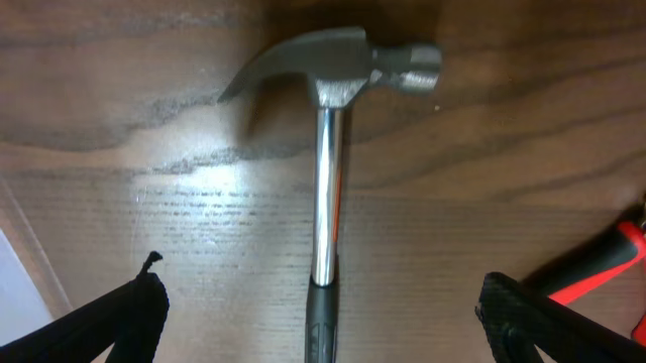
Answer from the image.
> Could you tell me how far to the left or right the hammer is from the fingers? Give it in mm. Count right as positive.
8
> How much reach is still needed along the approach axis to get level with the hammer? Give it in mm.
27
> For the hammer, give the up-or-down offset from the gripper's boresight in the wrist image. Give it in mm. Count up as positive.
62
